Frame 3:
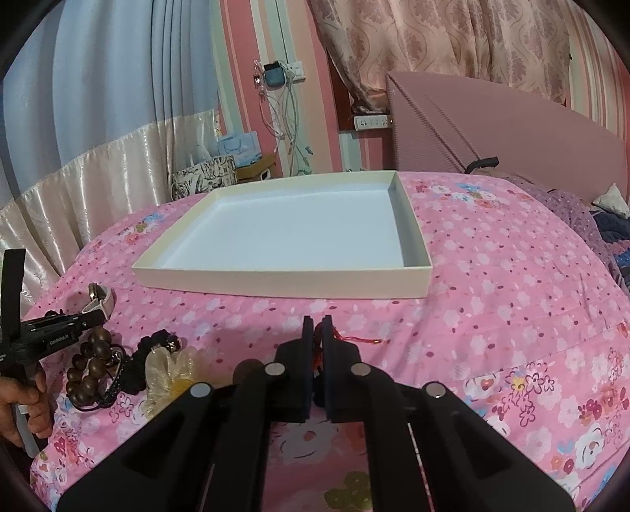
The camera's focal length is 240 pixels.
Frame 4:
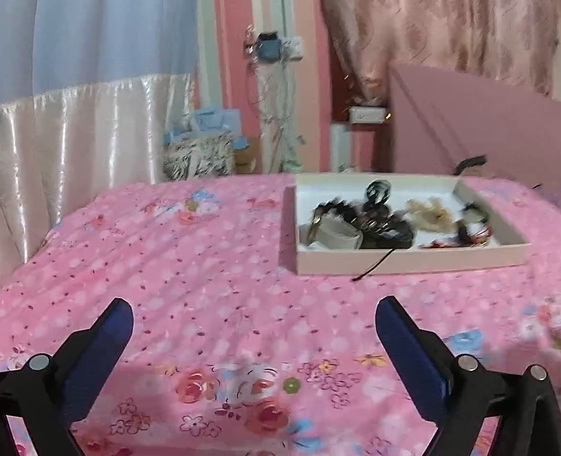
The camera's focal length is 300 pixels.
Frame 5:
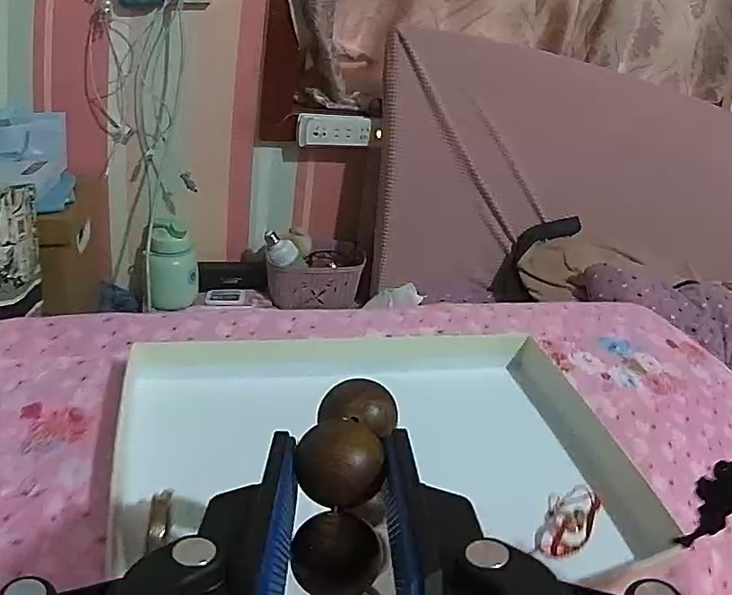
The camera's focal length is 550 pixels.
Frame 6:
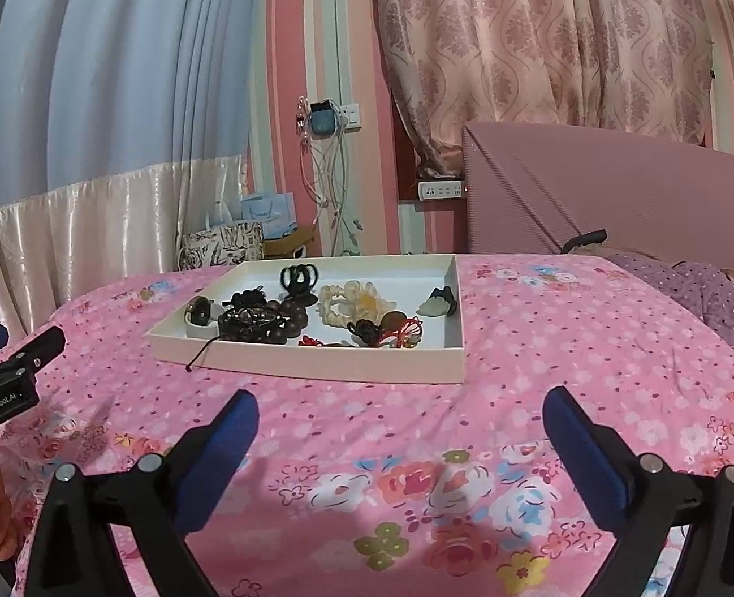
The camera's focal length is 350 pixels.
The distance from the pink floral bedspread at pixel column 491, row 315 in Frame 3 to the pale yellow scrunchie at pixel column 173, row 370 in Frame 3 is 9.3 inches.
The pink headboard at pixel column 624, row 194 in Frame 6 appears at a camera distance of 36.0 inches.
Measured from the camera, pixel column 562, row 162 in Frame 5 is 45.5 inches away.
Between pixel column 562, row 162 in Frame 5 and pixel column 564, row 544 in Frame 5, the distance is 39.7 inches.
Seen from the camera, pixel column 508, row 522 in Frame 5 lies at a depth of 12.7 inches.
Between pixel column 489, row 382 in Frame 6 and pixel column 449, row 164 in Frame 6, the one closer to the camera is pixel column 489, row 382 in Frame 6.
